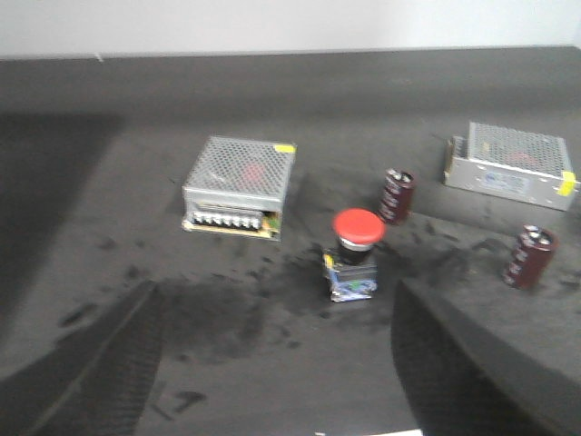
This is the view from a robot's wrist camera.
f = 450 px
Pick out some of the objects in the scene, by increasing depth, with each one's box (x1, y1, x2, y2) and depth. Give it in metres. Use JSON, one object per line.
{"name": "red push button", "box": [333, 208, 386, 245], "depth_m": 0.351}
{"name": "dark red cylinder", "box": [503, 225, 558, 289], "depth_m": 0.373}
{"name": "dark red cylinder", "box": [379, 169, 417, 224], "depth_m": 0.451}
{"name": "silver metal power supply", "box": [182, 136, 297, 240], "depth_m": 0.451}
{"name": "silver metal power supply", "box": [444, 122, 580, 210], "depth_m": 0.491}

